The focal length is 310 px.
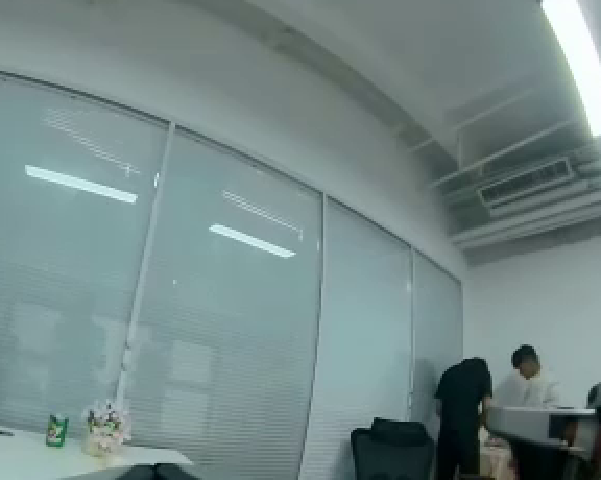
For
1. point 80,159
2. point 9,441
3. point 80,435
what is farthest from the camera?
point 80,159

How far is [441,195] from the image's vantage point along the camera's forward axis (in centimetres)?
403.3

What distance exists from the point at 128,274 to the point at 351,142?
2238 millimetres

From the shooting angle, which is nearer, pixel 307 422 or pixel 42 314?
pixel 42 314

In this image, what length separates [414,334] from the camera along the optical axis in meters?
2.737

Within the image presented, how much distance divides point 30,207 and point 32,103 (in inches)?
23.21

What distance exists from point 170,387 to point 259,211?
110.2 cm

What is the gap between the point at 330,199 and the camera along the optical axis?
2.393m

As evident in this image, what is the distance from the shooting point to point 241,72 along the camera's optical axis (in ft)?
7.294

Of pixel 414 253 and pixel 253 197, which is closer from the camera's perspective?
pixel 253 197

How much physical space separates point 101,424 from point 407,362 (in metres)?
2.410

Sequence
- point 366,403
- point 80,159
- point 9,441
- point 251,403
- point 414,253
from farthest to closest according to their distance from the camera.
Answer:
point 414,253 → point 366,403 → point 251,403 → point 80,159 → point 9,441

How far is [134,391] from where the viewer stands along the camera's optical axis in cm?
107.0

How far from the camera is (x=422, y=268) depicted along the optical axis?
3131mm

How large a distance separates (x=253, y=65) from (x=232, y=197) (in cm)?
121.2

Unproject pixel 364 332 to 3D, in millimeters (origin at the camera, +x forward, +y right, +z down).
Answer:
(2239, 458, 615)

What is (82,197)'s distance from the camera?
1.179 metres

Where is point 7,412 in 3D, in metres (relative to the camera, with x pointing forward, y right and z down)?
(0.684, -1.031, 0.616)

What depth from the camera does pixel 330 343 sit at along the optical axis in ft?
6.463

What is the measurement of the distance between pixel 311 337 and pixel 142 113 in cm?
157.7

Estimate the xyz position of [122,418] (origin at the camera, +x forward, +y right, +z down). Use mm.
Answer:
(779, -533, 569)

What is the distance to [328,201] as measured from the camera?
2.373m

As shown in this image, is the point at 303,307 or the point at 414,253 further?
the point at 414,253
